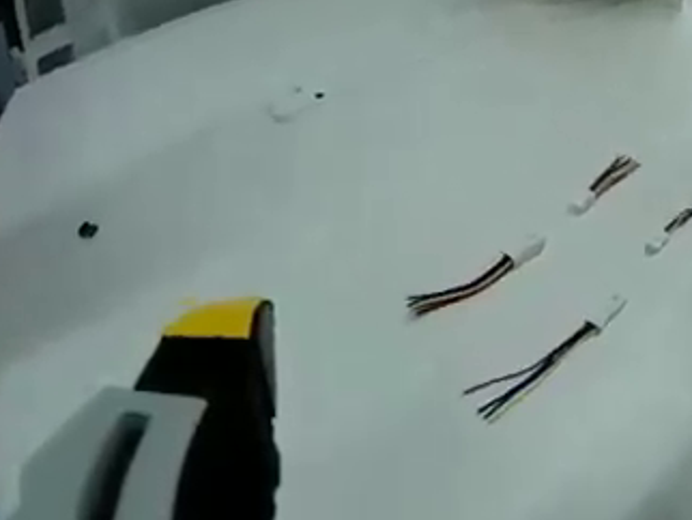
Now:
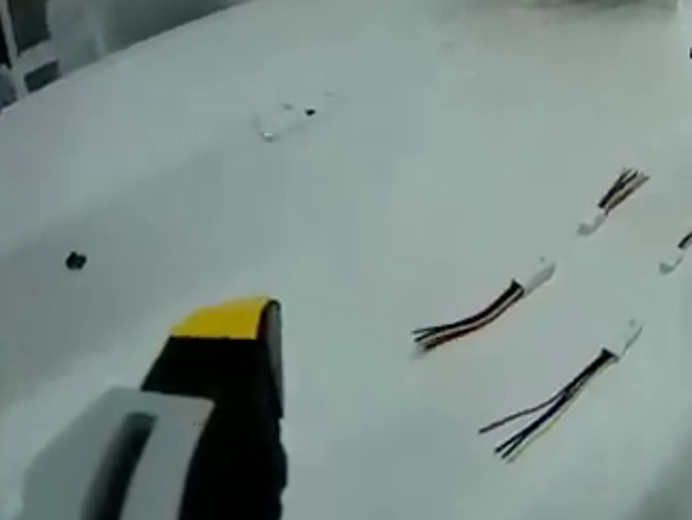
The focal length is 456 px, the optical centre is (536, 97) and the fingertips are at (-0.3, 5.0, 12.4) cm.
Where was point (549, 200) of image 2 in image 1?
[540, 184]
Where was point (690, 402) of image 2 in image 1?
[673, 375]
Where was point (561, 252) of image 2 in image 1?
[551, 230]
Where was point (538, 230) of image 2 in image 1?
[528, 209]
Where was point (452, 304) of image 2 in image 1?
[444, 274]
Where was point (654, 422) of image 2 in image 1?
[632, 392]
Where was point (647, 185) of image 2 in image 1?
[638, 172]
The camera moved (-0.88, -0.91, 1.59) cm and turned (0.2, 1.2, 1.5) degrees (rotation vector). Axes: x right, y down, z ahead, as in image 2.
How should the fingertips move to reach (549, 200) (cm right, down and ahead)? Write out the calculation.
Match in image 1: (540, 184)
Lens distortion: too large to triangulate
Estimated depth ≈ 31.1 cm
Right of the camera ≈ 0.9 cm
Down from the camera ≈ 7.2 cm
Offset = (right, down, depth) - fingertips = (0.9, 7.2, 31.1) - (-0.3, 5.0, 12.4) = (1.2, 2.2, 18.7) cm
Between the fingers? no
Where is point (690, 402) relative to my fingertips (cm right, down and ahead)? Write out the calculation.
Match in image 1: (673, 375)
Lens distortion: too large to triangulate
Estimated depth ≈ 17.3 cm
Right of the camera ≈ 7.4 cm
Down from the camera ≈ 14.6 cm
Offset = (right, down, depth) - fingertips = (7.4, 14.6, 17.3) - (-0.3, 5.0, 12.4) = (7.7, 9.6, 4.9) cm
Between the fingers? no
